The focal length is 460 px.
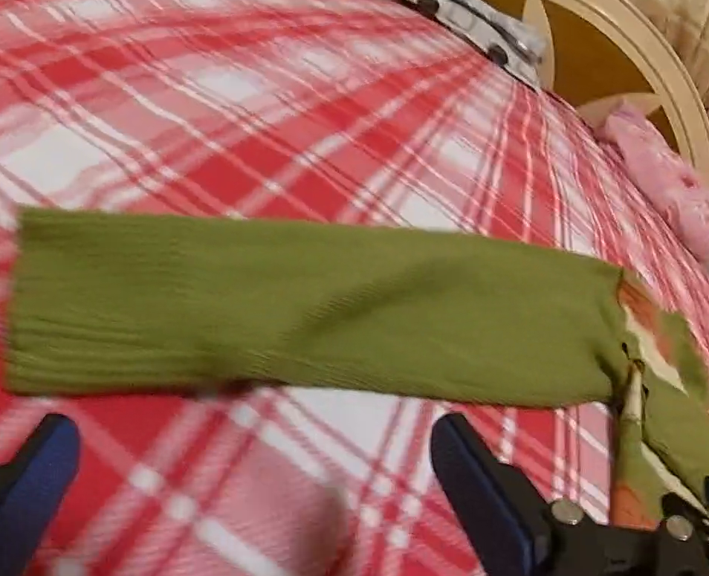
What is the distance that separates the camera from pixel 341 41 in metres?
0.52

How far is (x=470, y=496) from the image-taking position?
0.09 meters

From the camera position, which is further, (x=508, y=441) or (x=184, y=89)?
(x=184, y=89)

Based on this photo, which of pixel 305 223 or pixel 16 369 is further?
pixel 305 223

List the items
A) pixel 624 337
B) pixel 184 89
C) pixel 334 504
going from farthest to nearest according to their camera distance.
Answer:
pixel 624 337 → pixel 184 89 → pixel 334 504

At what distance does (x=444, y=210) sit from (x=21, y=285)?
26.8 cm

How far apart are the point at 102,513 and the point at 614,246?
0.61 meters

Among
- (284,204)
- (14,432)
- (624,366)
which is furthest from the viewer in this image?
(624,366)

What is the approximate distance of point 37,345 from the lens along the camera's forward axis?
0.361ft

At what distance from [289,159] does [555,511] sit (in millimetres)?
227

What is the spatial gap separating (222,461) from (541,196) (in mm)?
446

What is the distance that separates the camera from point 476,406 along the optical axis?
0.659ft

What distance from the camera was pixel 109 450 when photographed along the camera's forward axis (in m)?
0.11

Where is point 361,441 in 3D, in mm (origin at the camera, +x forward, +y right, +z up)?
(155, 4, -54)

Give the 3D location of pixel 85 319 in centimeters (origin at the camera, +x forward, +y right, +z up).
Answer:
(12.4, -8.3, -1.0)

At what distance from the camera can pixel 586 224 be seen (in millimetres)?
503

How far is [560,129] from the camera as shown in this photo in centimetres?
99.1

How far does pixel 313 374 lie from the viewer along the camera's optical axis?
16.1 cm

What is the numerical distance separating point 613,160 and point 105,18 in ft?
4.67

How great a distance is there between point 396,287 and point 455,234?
0.10m

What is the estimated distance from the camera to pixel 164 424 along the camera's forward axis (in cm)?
12.2

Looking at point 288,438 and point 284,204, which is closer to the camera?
point 288,438

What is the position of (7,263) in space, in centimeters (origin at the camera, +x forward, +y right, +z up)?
(12.1, -11.6, 0.9)
